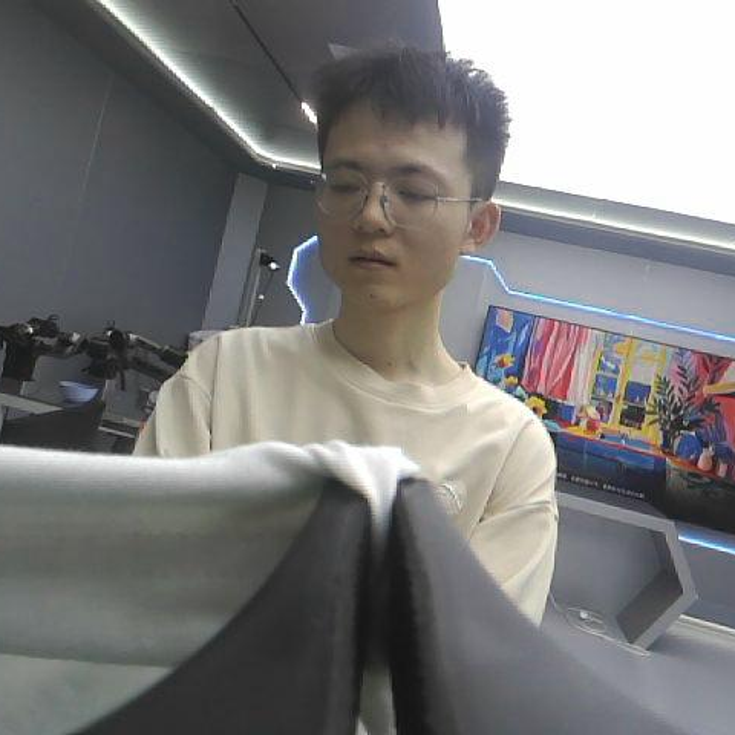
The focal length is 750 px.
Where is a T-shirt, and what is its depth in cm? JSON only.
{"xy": [258, 383], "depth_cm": 83.9}
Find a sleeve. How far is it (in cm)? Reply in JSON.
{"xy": [513, 539], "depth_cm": 72.7}
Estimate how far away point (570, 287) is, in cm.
500.0
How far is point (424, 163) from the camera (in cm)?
73.9
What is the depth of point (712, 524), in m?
4.754
